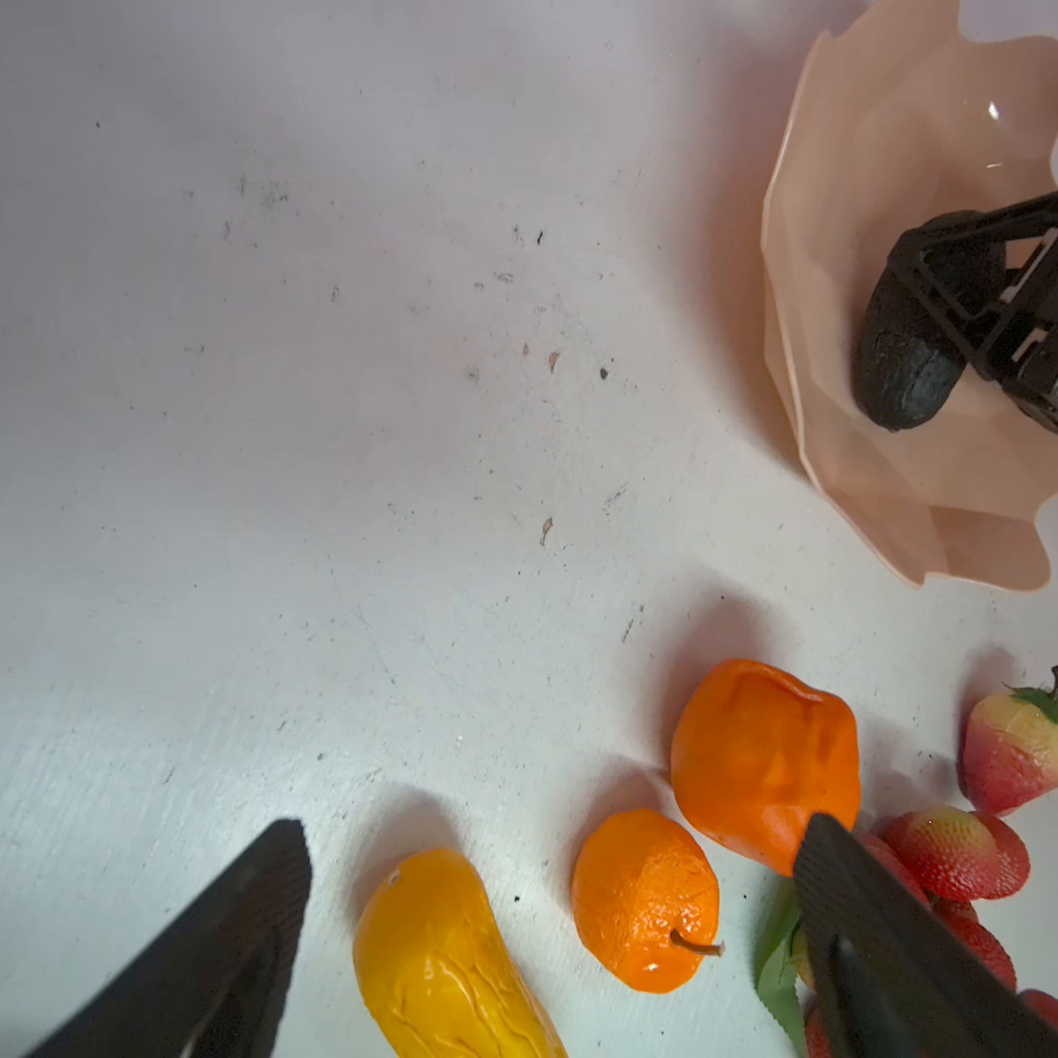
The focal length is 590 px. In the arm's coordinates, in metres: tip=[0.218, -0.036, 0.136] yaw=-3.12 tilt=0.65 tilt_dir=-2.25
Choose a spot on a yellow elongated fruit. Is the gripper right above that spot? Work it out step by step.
Yellow elongated fruit: pixel (447, 997)
Going straight down, the gripper lands at: (374, 682)
Gap right in the image ≈ 0.014 m
Gap up in the image ≈ -0.082 m
Image right, in the arm's axes = (cos(yaw), sin(yaw)) = (cos(-3.12), sin(-3.12)) = (-1.000, -0.022)
Image up, in the arm's axes = (-sin(yaw), cos(yaw)) = (0.022, -1.000)
Move = gap right * image right + gap up * image up = 0.014 * (-1.000, -0.022) + (-0.082) * (0.022, -1.000) = (-0.016, 0.082) m
New position = tip + move = (0.218, -0.036) + (-0.016, 0.082) = (0.202, 0.046) m
Distance to move = sqrt((-0.016)^2 + 0.082^2) = 0.084 m
Lined up (within 0.02 m)? 0.084 >= 0.02, so no
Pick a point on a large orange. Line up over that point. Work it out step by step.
Large orange: pixel (647, 890)
Going straight down, the gripper lands at: (374, 682)
Gap right in the image ≈ 0.088 m
Gap up in the image ≈ -0.072 m
Image right, in the arm's axes = (cos(yaw), sin(yaw)) = (cos(-3.12), sin(-3.12)) = (-1.000, -0.022)
Image up, in the arm's axes = (-sin(yaw), cos(yaw)) = (0.022, -1.000)
Move = gap right * image right + gap up * image up = 0.088 * (-1.000, -0.022) + (-0.072) * (0.022, -1.000) = (-0.090, 0.070) m
New position = tip + move = (0.218, -0.036) + (-0.090, 0.070) = (0.128, 0.034) m
Distance to move = sqrt((-0.090)^2 + 0.070^2) = 0.114 m
Lined up before moving (within 0.02 m)? 0.114 >= 0.02, so no
